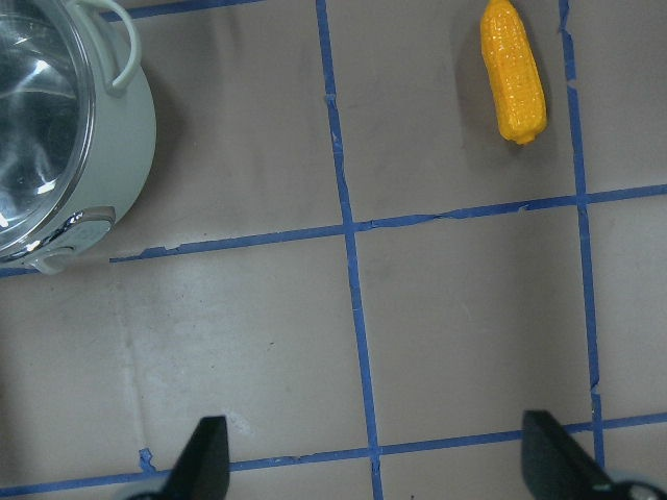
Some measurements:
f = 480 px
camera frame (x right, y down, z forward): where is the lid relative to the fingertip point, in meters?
(-0.273, -0.215, 0.267)
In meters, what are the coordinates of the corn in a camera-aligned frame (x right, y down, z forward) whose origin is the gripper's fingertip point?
(0.151, -0.202, 0.278)
